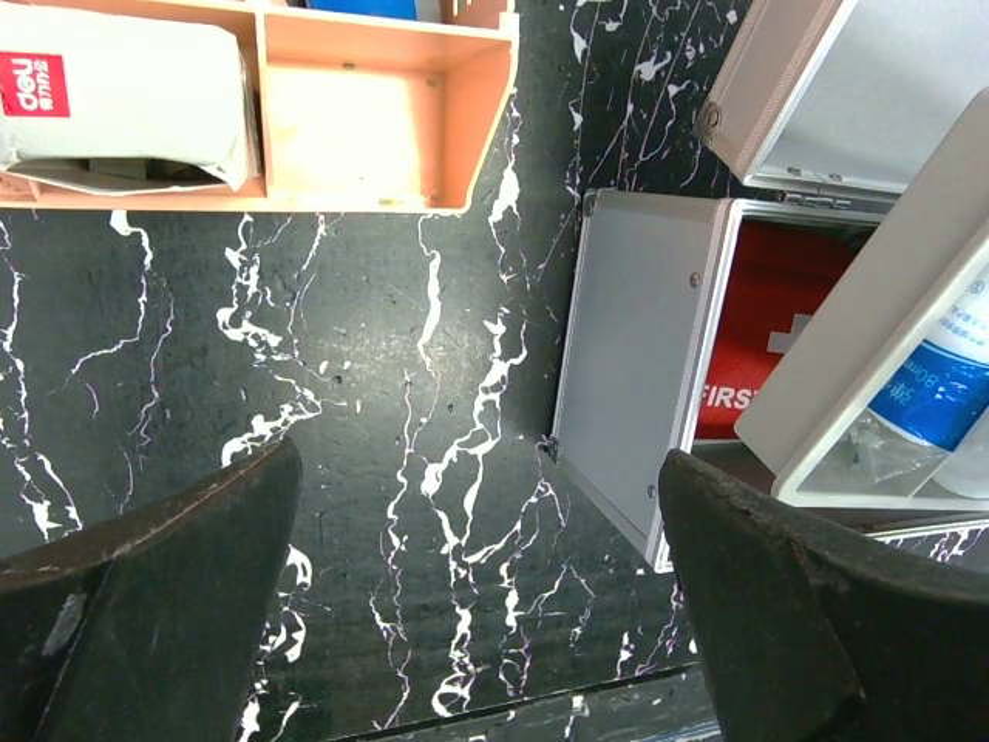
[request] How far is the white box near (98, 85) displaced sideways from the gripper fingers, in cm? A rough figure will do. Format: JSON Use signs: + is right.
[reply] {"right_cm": -8}
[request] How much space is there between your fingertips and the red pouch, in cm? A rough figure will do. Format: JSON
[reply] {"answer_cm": 27}
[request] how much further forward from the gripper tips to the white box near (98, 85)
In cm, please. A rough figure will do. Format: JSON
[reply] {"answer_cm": 5}
